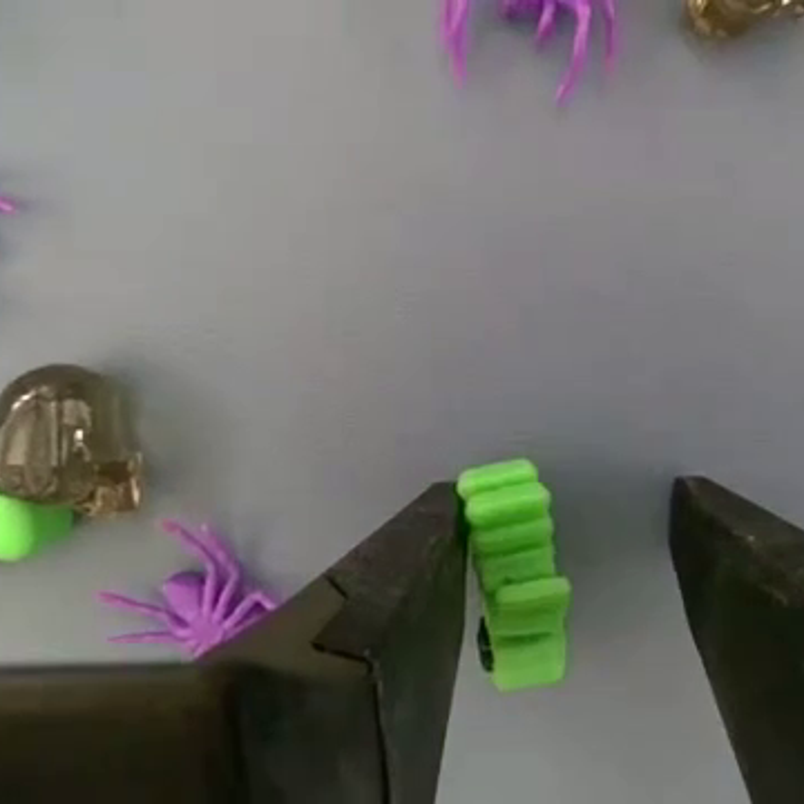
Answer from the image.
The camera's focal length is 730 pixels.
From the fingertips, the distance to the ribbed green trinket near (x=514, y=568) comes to 0.013m.
